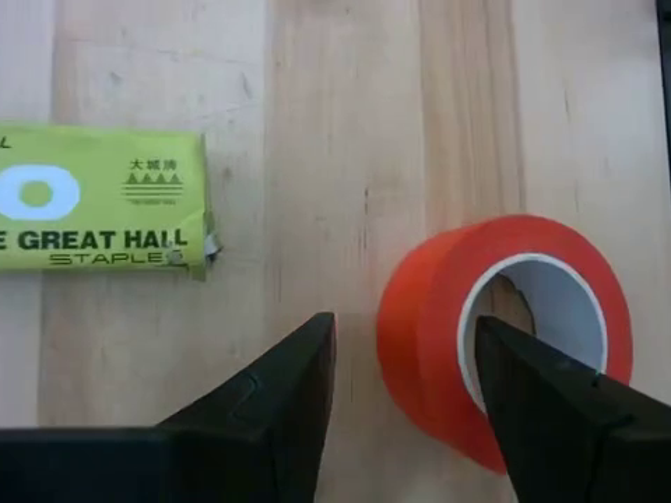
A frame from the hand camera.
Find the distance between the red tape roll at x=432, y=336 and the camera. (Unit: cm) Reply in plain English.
In this image, the depth of the red tape roll at x=432, y=336 is roughly 8.9 cm.
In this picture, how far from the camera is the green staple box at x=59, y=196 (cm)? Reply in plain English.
The camera sees the green staple box at x=59, y=196 at a depth of 8.2 cm.
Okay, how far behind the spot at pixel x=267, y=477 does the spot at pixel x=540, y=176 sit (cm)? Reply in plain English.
Seen from the camera, the spot at pixel x=540, y=176 lies further off than the spot at pixel x=267, y=477 by about 6.6 cm.
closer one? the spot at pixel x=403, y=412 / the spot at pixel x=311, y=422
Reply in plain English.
Looking at the spot at pixel x=403, y=412 and the spot at pixel x=311, y=422, what sits nearer the lens is the spot at pixel x=311, y=422.
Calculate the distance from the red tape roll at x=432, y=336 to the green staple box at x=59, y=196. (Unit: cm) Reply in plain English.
Taking depth into account, the red tape roll at x=432, y=336 and the green staple box at x=59, y=196 are 7.3 cm apart.
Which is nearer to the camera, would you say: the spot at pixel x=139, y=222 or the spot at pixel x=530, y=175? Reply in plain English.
In the depth comparison of the spot at pixel x=139, y=222 and the spot at pixel x=530, y=175, the closer one is the spot at pixel x=139, y=222.
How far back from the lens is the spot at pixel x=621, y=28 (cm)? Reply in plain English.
From the lens, the spot at pixel x=621, y=28 is about 13.9 cm away.
